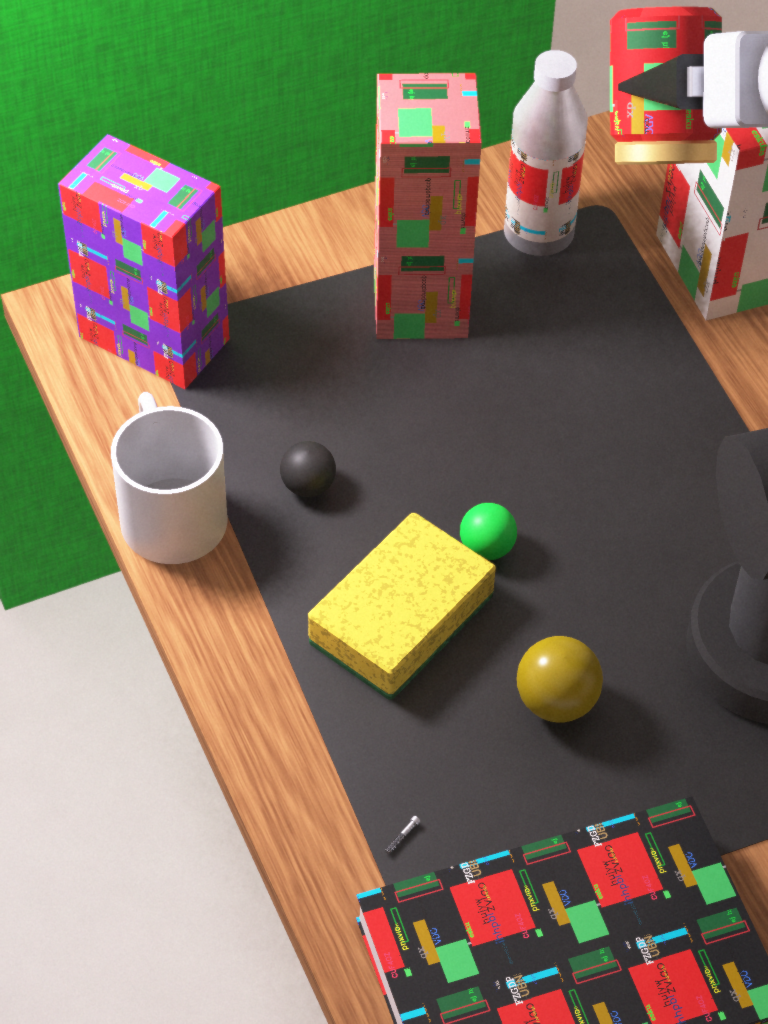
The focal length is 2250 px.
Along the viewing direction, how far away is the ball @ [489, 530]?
The camera is 1.55 metres from the ball @ [489, 530].
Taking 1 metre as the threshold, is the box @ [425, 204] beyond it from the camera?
Yes
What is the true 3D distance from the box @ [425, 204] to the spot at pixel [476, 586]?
Close to 0.28 metres.
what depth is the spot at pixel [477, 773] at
It's 1.47 metres away.
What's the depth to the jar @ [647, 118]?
I'd estimate 1.48 metres.
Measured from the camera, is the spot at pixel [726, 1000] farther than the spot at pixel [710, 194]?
No
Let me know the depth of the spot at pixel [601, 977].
The depth is 1.35 metres.
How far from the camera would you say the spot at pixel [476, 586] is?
1.52 metres.
